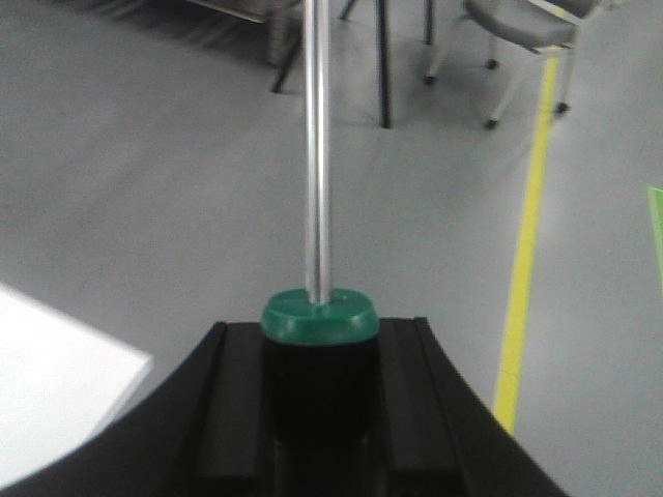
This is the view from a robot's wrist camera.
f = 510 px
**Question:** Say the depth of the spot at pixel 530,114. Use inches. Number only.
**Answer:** 100.0

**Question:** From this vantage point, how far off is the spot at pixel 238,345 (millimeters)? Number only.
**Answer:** 105

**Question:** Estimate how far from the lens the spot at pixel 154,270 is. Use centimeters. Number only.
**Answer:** 152.4

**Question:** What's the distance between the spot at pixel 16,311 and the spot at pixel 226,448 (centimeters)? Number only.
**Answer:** 55.7

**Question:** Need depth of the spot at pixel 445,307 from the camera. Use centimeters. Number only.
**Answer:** 158.3

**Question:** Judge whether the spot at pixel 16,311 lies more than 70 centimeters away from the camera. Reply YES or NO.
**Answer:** NO.

